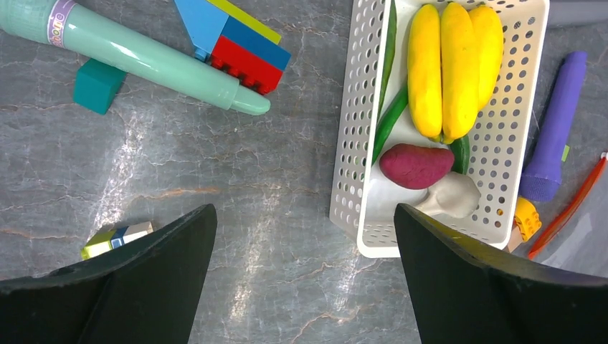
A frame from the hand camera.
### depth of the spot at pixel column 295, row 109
33.3 centimeters

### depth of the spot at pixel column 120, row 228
27.9 centimeters

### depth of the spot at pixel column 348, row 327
39.4 centimeters

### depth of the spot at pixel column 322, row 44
33.5 centimeters

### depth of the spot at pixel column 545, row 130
46.0 centimeters

